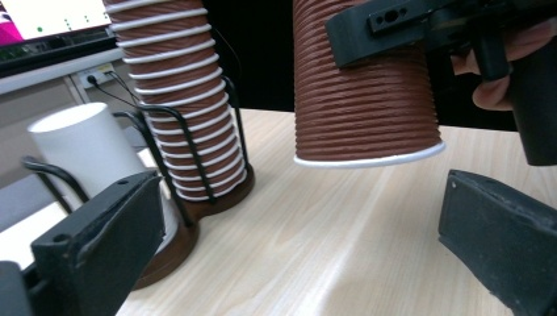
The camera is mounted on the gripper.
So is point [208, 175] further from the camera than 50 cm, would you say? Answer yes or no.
no

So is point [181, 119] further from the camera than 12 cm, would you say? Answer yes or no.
yes

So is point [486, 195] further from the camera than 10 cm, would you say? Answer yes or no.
no

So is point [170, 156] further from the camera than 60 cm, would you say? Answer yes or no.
no

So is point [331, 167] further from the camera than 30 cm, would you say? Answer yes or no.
no

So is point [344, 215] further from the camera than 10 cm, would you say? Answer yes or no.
yes

